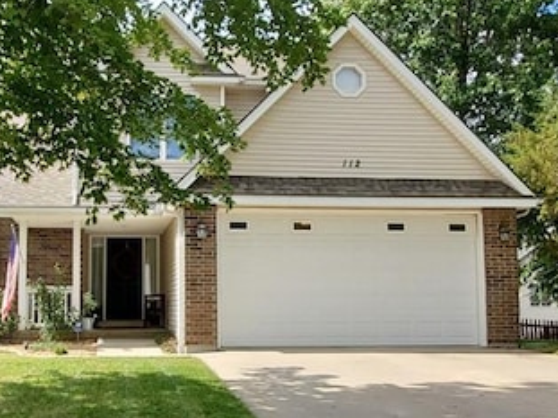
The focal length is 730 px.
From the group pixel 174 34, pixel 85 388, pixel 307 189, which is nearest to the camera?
pixel 85 388

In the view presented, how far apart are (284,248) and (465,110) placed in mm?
13521

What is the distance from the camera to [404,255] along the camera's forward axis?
14461 millimetres

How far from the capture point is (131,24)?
9.51 meters

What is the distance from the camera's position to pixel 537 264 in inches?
935

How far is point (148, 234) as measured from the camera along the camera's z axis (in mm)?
18935

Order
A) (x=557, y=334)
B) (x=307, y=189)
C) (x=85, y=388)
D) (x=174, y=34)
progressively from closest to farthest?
(x=85, y=388)
(x=307, y=189)
(x=174, y=34)
(x=557, y=334)

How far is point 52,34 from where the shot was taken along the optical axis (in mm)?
7391

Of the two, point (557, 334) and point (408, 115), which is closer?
point (408, 115)

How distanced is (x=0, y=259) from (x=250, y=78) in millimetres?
7320

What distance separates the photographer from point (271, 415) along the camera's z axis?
24.5 feet

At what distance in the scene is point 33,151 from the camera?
8794 mm

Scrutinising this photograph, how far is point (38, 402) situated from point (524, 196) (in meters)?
10.3

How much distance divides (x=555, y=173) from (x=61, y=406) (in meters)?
13.7

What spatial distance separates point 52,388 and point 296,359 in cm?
452

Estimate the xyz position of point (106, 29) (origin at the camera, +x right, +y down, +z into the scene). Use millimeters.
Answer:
(-1766, -1842, 7370)

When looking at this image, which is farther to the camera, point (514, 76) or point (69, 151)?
point (514, 76)

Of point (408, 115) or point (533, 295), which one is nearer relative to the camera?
point (408, 115)

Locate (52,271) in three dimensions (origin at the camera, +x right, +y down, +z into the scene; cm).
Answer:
(-531, 148, 1665)

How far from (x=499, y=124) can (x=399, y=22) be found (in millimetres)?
4834

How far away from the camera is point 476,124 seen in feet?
83.7

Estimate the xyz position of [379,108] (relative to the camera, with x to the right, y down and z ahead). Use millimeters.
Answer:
(1923, -1959, 14718)

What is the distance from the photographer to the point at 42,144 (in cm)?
875
